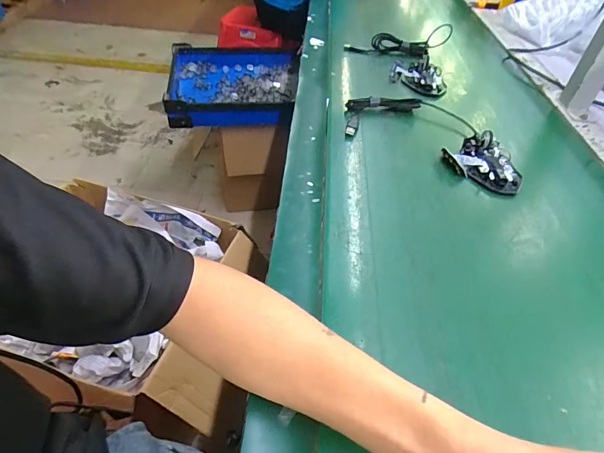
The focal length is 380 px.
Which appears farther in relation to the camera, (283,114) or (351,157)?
(283,114)

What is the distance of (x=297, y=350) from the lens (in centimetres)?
25.0

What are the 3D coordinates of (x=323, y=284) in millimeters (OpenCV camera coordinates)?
(21, 56, 371)

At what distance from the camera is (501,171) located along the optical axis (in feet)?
1.603

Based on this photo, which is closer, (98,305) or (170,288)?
(98,305)

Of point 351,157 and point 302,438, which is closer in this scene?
point 302,438

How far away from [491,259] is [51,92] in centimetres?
216.0

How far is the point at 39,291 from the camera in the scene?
0.219 m

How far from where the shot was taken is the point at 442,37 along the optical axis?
755 millimetres

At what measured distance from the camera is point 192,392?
26.89 inches

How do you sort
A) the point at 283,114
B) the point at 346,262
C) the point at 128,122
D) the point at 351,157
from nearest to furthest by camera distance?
the point at 346,262 → the point at 351,157 → the point at 283,114 → the point at 128,122

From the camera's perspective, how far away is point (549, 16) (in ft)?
2.820

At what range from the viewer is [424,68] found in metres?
0.700

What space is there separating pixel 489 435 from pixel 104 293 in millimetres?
238

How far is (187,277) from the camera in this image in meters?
0.286

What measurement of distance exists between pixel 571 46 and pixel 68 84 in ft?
6.901

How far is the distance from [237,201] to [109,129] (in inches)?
29.26

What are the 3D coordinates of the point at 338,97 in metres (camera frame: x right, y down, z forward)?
(0.060, -0.210, 0.624)

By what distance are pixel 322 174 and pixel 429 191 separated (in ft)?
0.439

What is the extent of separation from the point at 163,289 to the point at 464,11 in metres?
1.166

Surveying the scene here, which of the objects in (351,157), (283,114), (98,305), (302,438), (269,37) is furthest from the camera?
(269,37)

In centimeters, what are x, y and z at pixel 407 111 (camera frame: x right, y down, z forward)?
(16.7, -18.2, 60.7)

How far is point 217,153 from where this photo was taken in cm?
173.3
